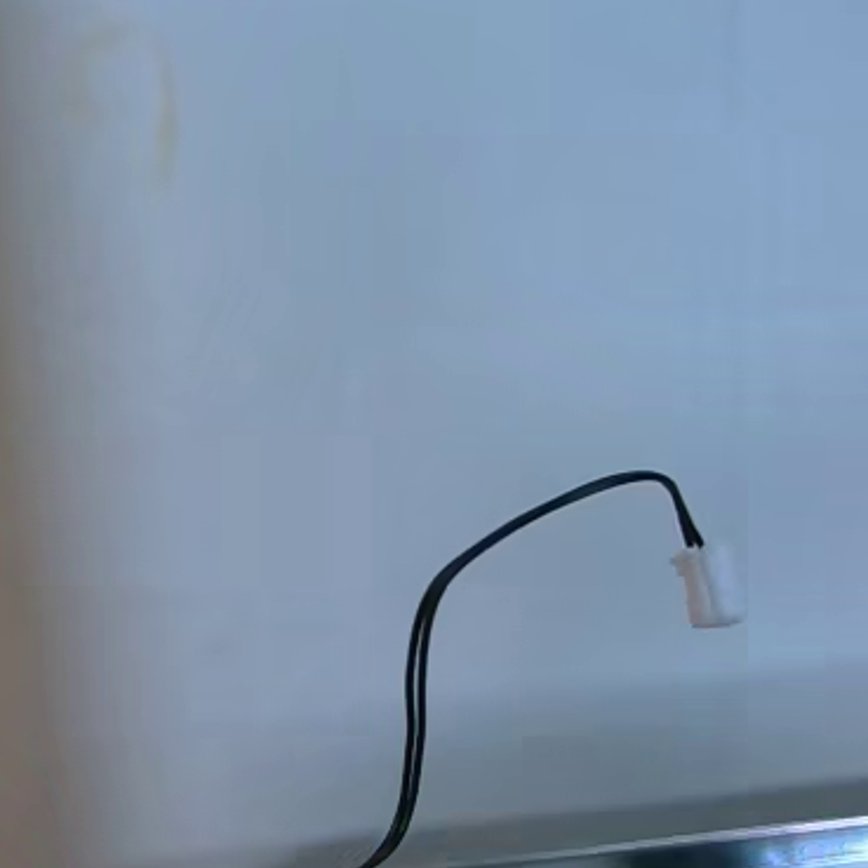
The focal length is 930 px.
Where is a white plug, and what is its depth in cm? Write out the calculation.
Pixel: (711, 582)
Endpoints: (700, 549), (722, 626)
Apparent size = sqrt((722 - 700)^2 + (626 - 549)^2) = 80 px
Physical size ≈ 2.2 cm
Distance = focal length * physical size / apparent size = 930 * 2.2 / 80 = 25.6 cm
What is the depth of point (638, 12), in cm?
21.2
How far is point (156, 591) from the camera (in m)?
0.22
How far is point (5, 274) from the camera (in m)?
0.20
